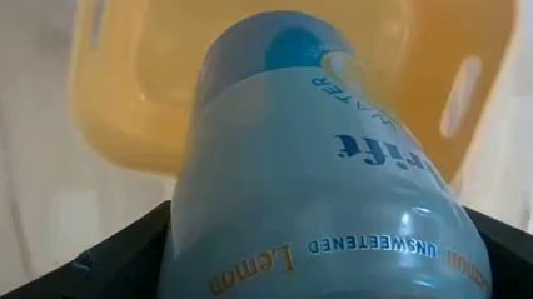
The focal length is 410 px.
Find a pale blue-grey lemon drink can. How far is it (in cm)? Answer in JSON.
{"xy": [324, 282], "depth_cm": 6.2}
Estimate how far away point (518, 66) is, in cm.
30.0
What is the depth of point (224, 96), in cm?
10.3
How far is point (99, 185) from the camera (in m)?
0.260
